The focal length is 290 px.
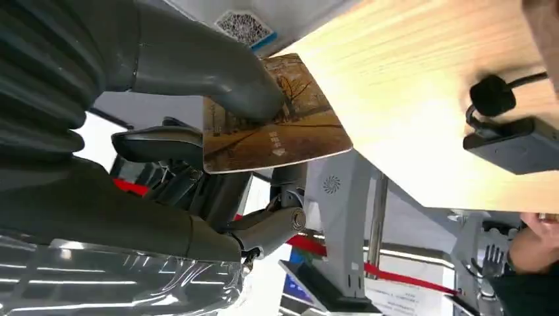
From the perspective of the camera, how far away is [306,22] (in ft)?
0.46

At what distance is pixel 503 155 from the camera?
9.01 inches

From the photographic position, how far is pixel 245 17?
14.4 centimetres

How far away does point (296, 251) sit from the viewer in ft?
4.10

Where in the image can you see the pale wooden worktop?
[422, 92]

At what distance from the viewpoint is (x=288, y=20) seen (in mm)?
140

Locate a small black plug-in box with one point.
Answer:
(515, 141)

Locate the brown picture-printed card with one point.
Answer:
[273, 121]

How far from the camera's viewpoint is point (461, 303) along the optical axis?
273.9 cm
